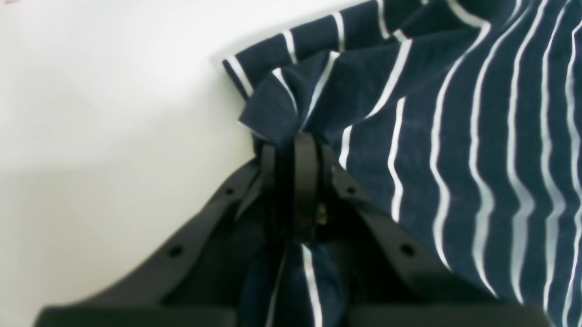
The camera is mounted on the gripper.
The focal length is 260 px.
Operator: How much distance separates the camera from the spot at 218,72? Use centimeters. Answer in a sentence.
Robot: Along the camera's viewing axis, the spot at 218,72 is 12.8 cm out.
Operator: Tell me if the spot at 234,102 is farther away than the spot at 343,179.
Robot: Yes.
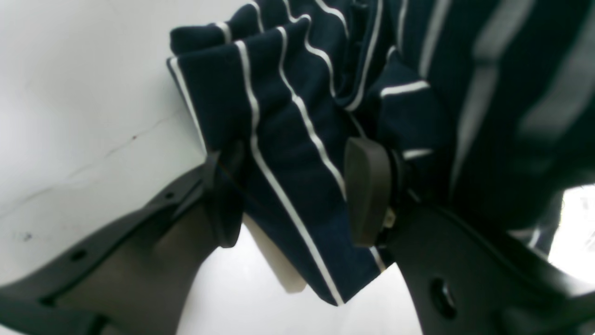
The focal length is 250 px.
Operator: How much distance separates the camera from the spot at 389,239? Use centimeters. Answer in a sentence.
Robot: Along the camera's viewing axis, the spot at 389,239 is 9.3 cm out.
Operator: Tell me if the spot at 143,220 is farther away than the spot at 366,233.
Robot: No.
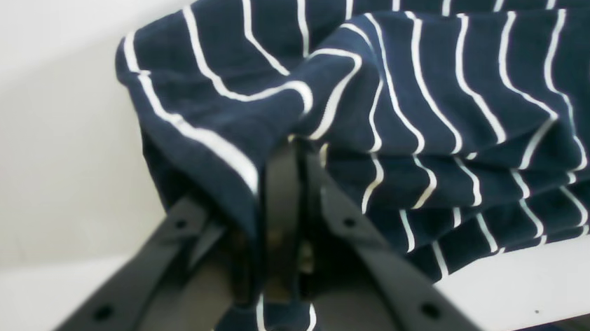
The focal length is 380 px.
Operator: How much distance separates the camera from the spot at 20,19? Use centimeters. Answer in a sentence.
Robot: Along the camera's viewing axis, the spot at 20,19 is 19.1 cm out.
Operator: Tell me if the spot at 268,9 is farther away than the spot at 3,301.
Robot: No.
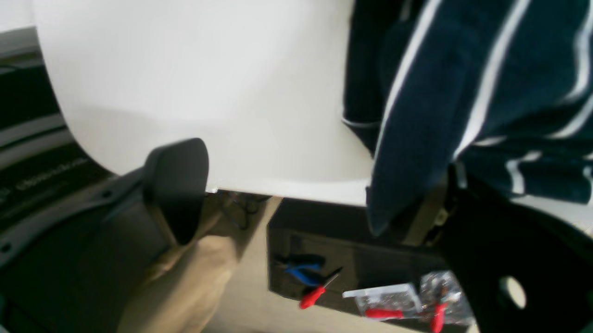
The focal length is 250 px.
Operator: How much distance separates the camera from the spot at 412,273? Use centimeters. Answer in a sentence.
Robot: Along the camera's viewing axis, the spot at 412,273 is 50.8 cm out.
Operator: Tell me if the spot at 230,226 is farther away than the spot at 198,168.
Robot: Yes.
